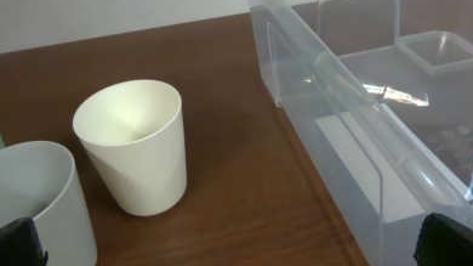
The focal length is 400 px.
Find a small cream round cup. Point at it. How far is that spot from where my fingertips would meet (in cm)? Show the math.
Where the fingertips would meet: at (230, 237), depth ≈ 9.5 cm
Small cream round cup: at (129, 128), depth ≈ 32.1 cm
Forward = object depth − fingertip depth = 32.1 − 9.5 = 22.6 cm
Right of the fingertips ≈ -8.5 cm
Down from the fingertips ≈ -0.9 cm
Total distance = √(forward² + right² + down²) = √(22.6² + (-8.5)² + (-0.9)²) = 24.2 cm
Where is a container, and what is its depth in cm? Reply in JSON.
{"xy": [436, 23], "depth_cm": 48.1}
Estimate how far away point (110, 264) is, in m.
0.27
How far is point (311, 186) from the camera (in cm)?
31.3
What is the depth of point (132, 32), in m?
0.60
